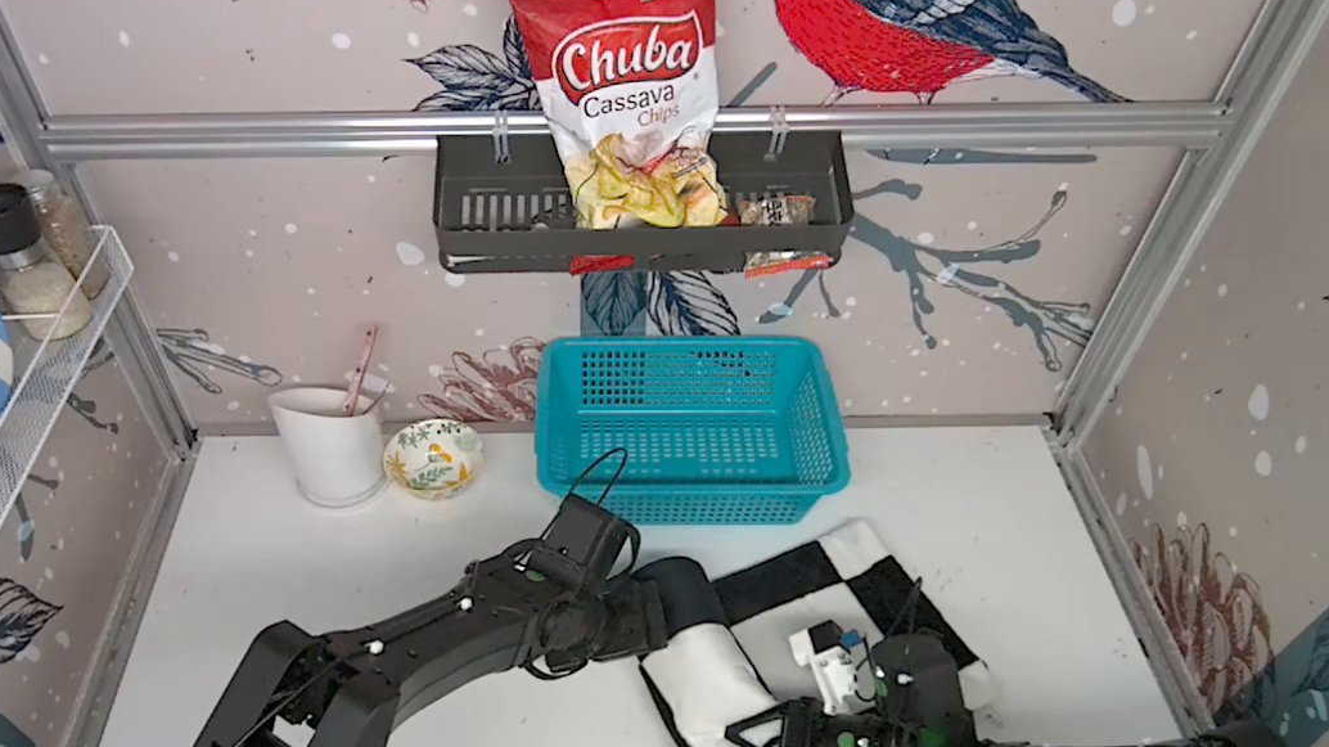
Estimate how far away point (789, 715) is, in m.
0.851
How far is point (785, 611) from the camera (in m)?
1.040
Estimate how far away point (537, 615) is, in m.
0.685
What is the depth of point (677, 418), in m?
1.249
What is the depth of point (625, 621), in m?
0.862
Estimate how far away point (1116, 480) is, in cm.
122.5
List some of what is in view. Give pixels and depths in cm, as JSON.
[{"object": "black white checkered pillowcase", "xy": [724, 660], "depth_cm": 93.1}, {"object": "white mug with straw", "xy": [330, 432], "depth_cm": 106.2}, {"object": "small floral ceramic bowl", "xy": [435, 460], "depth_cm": 119.4}, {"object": "teal plastic basket", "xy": [671, 431], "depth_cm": 123.2}]
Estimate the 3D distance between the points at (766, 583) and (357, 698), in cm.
63.1
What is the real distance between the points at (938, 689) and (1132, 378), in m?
0.664
